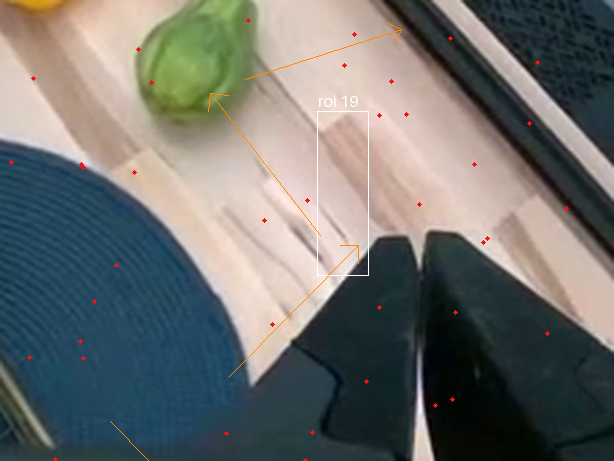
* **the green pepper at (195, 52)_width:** 6.6 cm.
